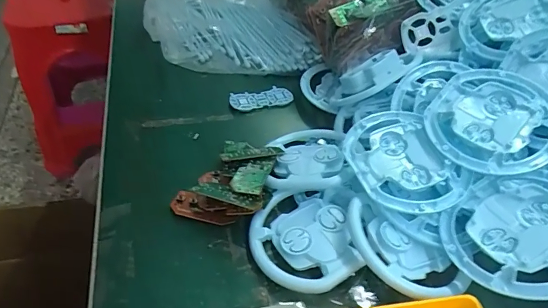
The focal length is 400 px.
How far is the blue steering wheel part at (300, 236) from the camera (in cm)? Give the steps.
Opposite edges: (251, 253), (360, 254)
Physical size ≈ 8.9 cm
Size in the image = √((360 - 251)² + (254 - 253)²) = 109 px
Distance = focal length × physical size / size in the image = 400 × 8.9 / 109 = 32.7 cm
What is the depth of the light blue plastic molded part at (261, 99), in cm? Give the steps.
Opposite edges: (229, 104), (292, 93)
Physical size ≈ 7.6 cm
Size in the image = √((292 - 229)² + (104 - 93)²) = 64 px
Distance = focal length × physical size / size in the image = 400 × 7.6 / 64 = 47.5 cm
